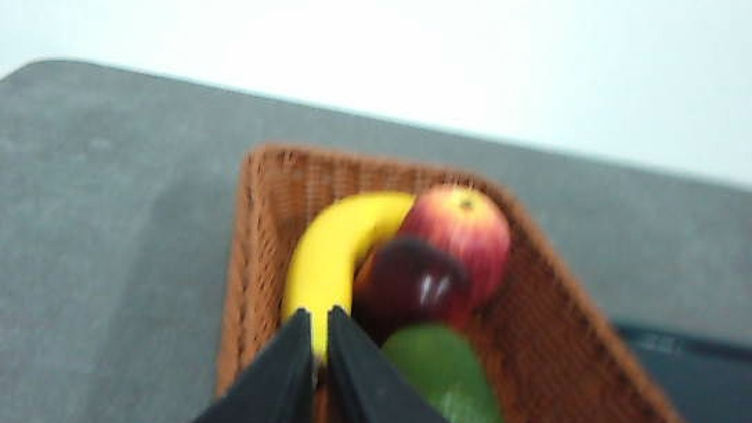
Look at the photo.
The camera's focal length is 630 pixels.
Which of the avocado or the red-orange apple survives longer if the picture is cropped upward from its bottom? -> The red-orange apple.
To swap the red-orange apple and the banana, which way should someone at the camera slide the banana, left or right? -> Right.
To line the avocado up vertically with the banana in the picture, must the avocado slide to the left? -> Yes.
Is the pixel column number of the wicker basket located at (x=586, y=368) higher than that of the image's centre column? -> Yes.
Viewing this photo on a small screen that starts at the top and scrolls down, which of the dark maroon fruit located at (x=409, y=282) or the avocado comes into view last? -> The avocado.
